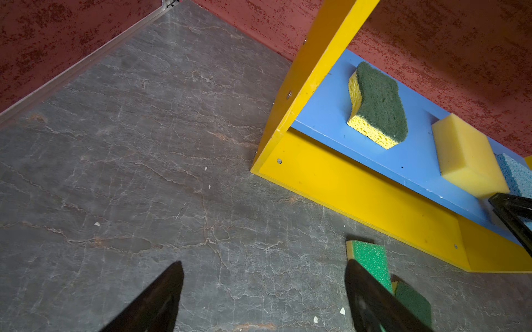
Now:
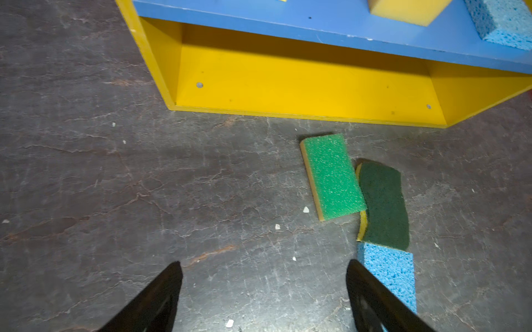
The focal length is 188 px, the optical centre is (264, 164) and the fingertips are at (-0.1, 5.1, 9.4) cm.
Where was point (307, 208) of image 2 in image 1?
[344, 309]
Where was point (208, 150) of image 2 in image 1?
[272, 218]
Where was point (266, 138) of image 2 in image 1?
[319, 225]
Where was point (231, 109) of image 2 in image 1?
[297, 189]
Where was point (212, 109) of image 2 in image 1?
[282, 184]
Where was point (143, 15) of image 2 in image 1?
[292, 126]
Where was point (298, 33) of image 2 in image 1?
[392, 174]
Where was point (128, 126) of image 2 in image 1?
[216, 174]
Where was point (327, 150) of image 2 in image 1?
[371, 259]
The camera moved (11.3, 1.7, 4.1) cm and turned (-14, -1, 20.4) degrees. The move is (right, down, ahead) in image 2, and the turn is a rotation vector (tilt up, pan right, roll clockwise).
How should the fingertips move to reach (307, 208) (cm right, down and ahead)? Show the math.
Same point in image 1: (344, 309)
Lens distortion: small
Without the rotation = (344, 309) rotated by (14, 1, -20.4) degrees = (371, 217)
Disparity in x = 371 − 307 = 64 px
Pixels from centre = 371 − 264 = 107 px
Depth = (focal length × move right − pixels from centre × move ahead) ÷ disparity = (188 × 11.3 − 107 × 4.1) ÷ 64 = (2124.4 − 438.7) ÷ 64 = 1685.7 ÷ 64 = 26.3 cm
Right of the camera ≈ 6.1 cm
Down from the camera ≈ 5.7 cm
Offset = (right, down, depth) − fingertips = (6.1, 5.7, 26.3) − (-0.1, 5.1, 9.4) = (6.2, 0.6, 16.9) cm
Would the fingertips close on that exact spot? no
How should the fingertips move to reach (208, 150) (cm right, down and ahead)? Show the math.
Same point in image 1: (272, 218)
Lens distortion: small
Without the rotation = (272, 218) rotated by (14, 1, -20.4) degrees = (285, 165)
Disparity in x = 285 − 208 = 77 px
Pixels from centre = 285 − 264 = 21 px
Depth = (focal length × move right − pixels from centre × move ahead) ÷ disparity = (188 × 11.3 − 21 × 4.1) ÷ 77 = (2124.4 − 86.1) ÷ 77 = 2038.3 ÷ 77 = 26.5 cm
Right of the camera = (x − centre x) × depth ÷ focal length = (208 − 264) × 26.5 ÷ 188 = -7.9 cm
Down from the camera = (y − centre y) × depth ÷ focal length = (150 − 164) × 26.5 ÷ 188 = -2.0 cm
Offset = (right, down, depth) − fingertips = (-7.9, -2.0, 26.5) − (-0.1, 5.1, 9.4) = (-7.8, -7.1, 17.1) cm
Would the fingertips close on that exact spot? no
